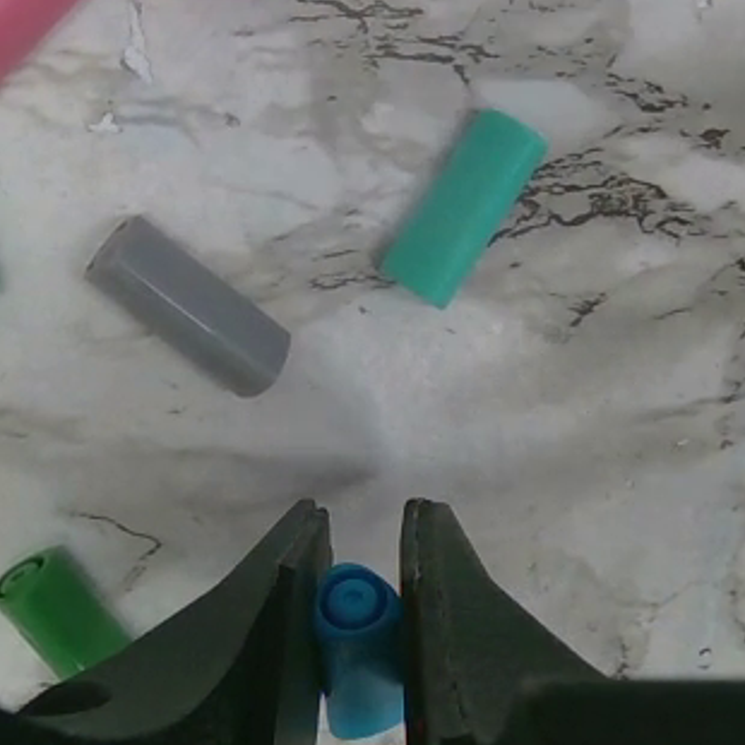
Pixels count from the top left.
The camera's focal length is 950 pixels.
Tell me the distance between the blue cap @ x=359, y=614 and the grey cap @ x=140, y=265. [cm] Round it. Roughly 6 centimetres.
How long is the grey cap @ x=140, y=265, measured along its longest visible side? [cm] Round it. Around 3 centimetres, longest side.
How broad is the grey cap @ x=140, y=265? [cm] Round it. Something like 1 centimetre.
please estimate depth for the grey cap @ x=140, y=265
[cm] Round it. Looks like 13 centimetres.
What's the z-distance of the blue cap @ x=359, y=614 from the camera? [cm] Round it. The depth is 13 centimetres.
